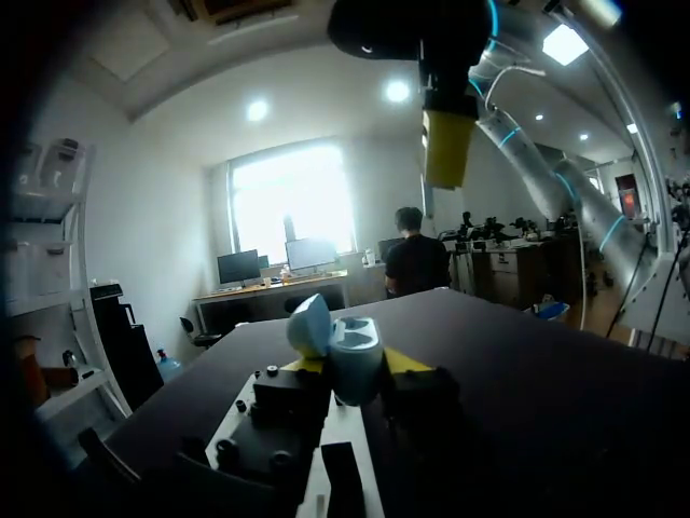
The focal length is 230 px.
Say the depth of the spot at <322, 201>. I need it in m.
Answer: 2.68 m
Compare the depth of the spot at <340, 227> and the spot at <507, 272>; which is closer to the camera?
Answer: the spot at <507, 272>
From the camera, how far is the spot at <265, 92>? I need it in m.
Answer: 1.51 m
